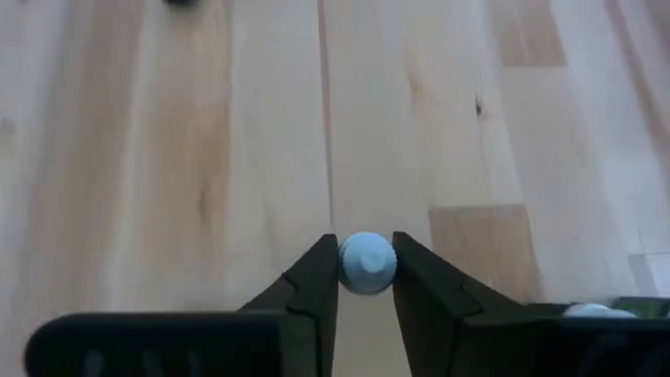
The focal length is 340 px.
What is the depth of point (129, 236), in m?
0.135
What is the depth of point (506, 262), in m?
0.145
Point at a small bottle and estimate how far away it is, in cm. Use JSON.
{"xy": [365, 261], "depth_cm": 8.8}
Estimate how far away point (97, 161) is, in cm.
14.3
